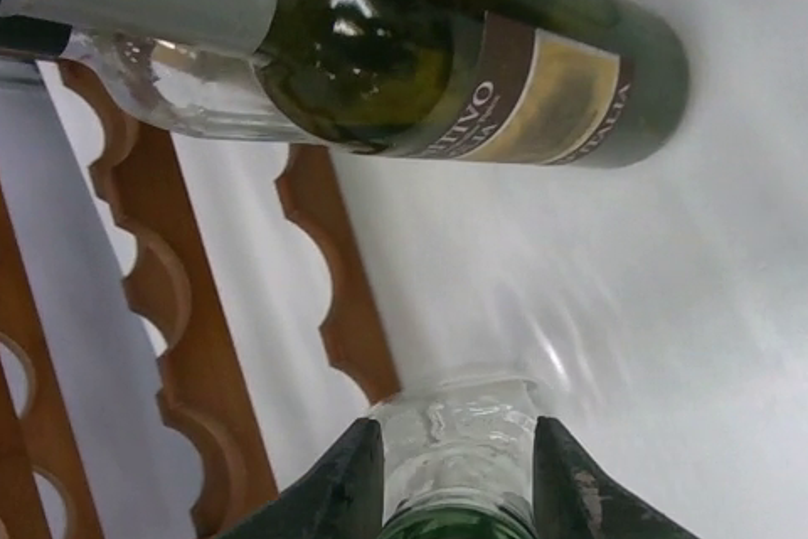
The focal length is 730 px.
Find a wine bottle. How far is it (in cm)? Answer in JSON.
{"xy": [438, 51], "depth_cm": 19.3}
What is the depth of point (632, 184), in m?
0.36
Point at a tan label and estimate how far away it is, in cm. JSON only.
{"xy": [542, 110], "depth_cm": 23.7}
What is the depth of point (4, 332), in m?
0.49
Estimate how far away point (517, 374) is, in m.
0.42
